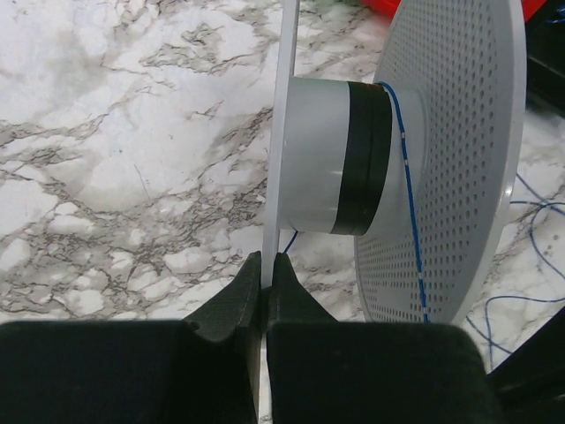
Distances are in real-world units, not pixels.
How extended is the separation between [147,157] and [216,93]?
0.08 m

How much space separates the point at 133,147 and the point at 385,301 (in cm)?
24.0

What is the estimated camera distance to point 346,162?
0.15 meters

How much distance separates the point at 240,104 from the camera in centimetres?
30.1

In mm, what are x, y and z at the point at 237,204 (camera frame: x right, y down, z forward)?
(-43, -10, 306)

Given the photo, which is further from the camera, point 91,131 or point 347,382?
point 91,131

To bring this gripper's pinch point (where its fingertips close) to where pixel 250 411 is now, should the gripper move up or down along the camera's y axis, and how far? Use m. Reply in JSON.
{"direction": "down", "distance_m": 0.023}

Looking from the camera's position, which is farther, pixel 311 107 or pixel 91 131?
pixel 91 131

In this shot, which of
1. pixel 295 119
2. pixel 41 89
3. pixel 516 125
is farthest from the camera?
pixel 41 89

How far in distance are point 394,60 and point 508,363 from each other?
5.86 inches

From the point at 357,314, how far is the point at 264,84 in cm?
22.6

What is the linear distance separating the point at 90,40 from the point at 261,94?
0.485ft

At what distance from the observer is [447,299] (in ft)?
0.39

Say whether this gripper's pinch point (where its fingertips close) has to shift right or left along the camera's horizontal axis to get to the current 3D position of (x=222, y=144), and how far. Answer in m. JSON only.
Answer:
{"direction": "left", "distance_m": 0.048}

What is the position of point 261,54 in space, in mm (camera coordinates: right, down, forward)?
(-21, -141, 301)

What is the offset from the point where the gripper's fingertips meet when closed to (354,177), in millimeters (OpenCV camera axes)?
(37, -36, 3)

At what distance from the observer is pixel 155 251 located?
0.985 feet

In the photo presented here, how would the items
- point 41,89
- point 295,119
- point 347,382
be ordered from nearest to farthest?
point 347,382
point 295,119
point 41,89

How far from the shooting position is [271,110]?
0.30 metres

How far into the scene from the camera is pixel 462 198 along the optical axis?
113mm

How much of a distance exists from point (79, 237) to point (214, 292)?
4.86 inches

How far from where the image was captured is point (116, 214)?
0.967ft

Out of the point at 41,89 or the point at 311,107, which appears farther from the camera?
the point at 41,89

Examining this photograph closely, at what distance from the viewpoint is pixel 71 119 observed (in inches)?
11.26

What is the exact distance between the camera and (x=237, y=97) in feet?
0.99

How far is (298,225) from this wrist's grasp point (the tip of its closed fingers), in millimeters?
28

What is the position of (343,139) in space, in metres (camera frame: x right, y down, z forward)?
(0.025, -0.033, 0.150)
